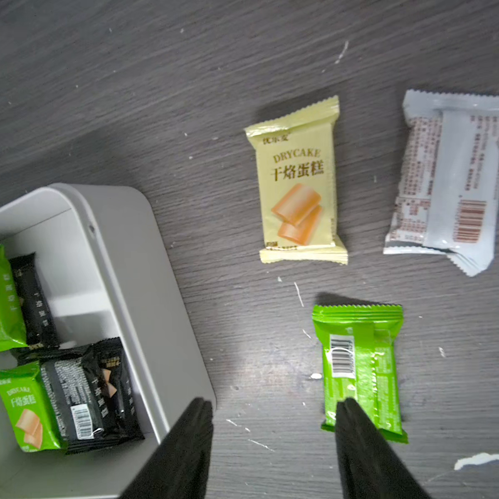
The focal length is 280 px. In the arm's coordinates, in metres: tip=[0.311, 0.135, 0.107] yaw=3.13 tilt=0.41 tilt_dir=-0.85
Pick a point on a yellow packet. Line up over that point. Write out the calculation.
Yellow packet: at (297, 181)
Going straight down, the gripper lands at: (322, 312)
Error right in the image ~ -0.016 m
Error up in the image ~ 0.076 m
Image right, in the arm's axes = (cos(yaw), sin(yaw)) = (cos(3.13), sin(3.13)) = (-1.000, 0.012)
Image up, in the arm's axes = (-sin(yaw), cos(yaw)) = (-0.012, -1.000)
Move = error right * image right + error up * image up = -0.016 * (-1.000, 0.012) + 0.076 * (-0.012, -1.000) = (0.015, -0.076) m
Target = tip + move = (0.311, 0.135) + (0.015, -0.076) = (0.326, 0.059) m
Distance to move = sqrt(0.015**2 + (-0.076)**2) = 0.077 m
Already lined up (within 0.02 m)? 0.077 >= 0.02, so no
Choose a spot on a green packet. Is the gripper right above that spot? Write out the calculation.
Green packet: at (362, 372)
Going straight down, the gripper lands at: (322, 312)
Error right in the image ~ 0.026 m
Error up in the image ~ -0.032 m
Image right, in the arm's axes = (cos(yaw), sin(yaw)) = (cos(3.13), sin(3.13)) = (-1.000, 0.012)
Image up, in the arm's axes = (-sin(yaw), cos(yaw)) = (-0.012, -1.000)
Move = error right * image right + error up * image up = 0.026 * (-1.000, 0.012) + (-0.032) * (-0.012, -1.000) = (-0.026, 0.032) m
Target = tip + move = (0.311, 0.135) + (-0.026, 0.032) = (0.285, 0.167) m
Distance to move = sqrt((-0.026)**2 + 0.032**2) = 0.041 m
Lined up (within 0.02 m)? 0.041 >= 0.02, so no
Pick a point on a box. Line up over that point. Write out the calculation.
Box: at (137, 268)
Going straight down, the gripper lands at: (322, 312)
Error right in the image ~ -0.112 m
Error up in the image ~ 0.026 m
Image right, in the arm's axes = (cos(yaw), sin(yaw)) = (cos(3.13), sin(3.13)) = (-1.000, 0.012)
Image up, in the arm's axes = (-sin(yaw), cos(yaw)) = (-0.012, -1.000)
Move = error right * image right + error up * image up = -0.112 * (-1.000, 0.012) + 0.026 * (-0.012, -1.000) = (0.112, -0.027) m
Target = tip + move = (0.311, 0.135) + (0.112, -0.027) = (0.423, 0.108) m
Distance to move = sqrt(0.112**2 + (-0.027)**2) = 0.115 m
Already lined up (within 0.02 m)? 0.115 >= 0.02, so no
